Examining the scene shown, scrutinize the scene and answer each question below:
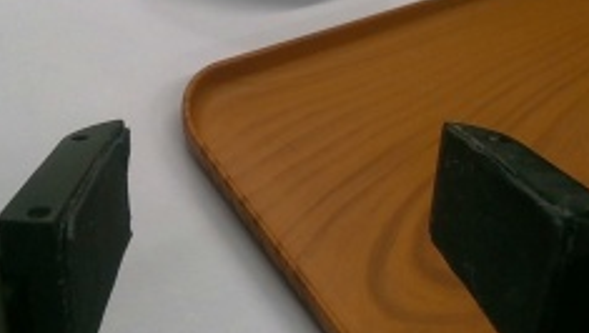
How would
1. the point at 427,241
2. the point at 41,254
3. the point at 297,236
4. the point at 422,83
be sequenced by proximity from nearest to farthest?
1. the point at 41,254
2. the point at 297,236
3. the point at 427,241
4. the point at 422,83

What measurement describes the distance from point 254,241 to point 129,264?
0.154 feet

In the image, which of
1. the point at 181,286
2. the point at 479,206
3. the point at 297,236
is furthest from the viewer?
the point at 297,236

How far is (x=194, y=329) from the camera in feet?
0.576

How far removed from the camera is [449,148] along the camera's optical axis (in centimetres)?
10.6

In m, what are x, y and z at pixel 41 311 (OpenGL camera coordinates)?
(-0.034, -0.020, -0.071)

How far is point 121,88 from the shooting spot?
0.738ft

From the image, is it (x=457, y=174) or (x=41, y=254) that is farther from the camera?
(x=457, y=174)

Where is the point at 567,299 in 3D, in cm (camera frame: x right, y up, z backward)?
(3.7, -1.8, -7.9)

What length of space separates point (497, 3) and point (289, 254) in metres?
0.260

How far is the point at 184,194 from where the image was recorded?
8.05 inches

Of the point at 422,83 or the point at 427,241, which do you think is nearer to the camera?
the point at 427,241

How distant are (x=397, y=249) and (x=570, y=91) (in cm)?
18.5

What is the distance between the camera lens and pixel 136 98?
22.5 cm

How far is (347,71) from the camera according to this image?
0.277 metres

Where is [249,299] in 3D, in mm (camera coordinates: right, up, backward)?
(-16, -46, -189)

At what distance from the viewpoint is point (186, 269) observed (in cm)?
18.7

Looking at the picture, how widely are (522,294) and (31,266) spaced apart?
0.070 meters

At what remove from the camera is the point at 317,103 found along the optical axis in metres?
0.255

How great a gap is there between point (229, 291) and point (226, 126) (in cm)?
7.2

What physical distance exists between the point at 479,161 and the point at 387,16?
226mm

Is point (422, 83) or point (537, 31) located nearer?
point (422, 83)

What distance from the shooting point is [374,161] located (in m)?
0.246
